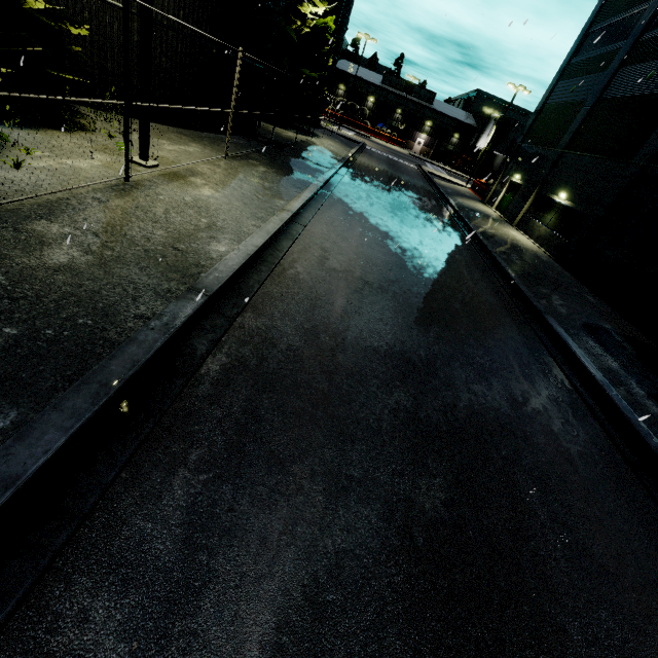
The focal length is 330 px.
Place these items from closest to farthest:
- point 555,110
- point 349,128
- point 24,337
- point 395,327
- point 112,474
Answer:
point 112,474 → point 24,337 → point 395,327 → point 555,110 → point 349,128

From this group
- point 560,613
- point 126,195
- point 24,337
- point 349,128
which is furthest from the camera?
point 349,128

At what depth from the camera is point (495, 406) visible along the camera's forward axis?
5.28m

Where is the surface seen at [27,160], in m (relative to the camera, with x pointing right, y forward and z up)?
(-5.86, 6.39, 3.27)

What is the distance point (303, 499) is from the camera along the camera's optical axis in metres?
3.06

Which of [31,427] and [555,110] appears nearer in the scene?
[31,427]

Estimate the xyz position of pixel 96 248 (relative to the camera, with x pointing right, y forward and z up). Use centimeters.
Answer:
(-374, 528, 129)

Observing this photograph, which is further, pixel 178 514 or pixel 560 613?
pixel 560 613

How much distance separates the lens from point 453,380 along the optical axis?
5.47 metres

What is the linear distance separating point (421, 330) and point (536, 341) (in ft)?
11.8

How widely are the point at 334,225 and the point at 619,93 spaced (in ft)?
65.8

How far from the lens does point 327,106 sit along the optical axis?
62.8 meters

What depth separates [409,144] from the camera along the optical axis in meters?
67.9

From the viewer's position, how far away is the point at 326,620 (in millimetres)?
2406

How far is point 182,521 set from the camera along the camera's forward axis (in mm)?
2598

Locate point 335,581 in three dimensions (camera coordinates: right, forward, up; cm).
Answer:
(5, 262, -201)

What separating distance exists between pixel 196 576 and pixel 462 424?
3.68 meters

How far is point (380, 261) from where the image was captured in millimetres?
8906

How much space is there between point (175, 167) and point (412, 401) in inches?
338

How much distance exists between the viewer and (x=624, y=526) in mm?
4137

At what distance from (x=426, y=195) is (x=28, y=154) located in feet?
68.5

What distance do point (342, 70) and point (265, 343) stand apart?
74.8 meters

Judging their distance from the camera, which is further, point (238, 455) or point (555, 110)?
point (555, 110)
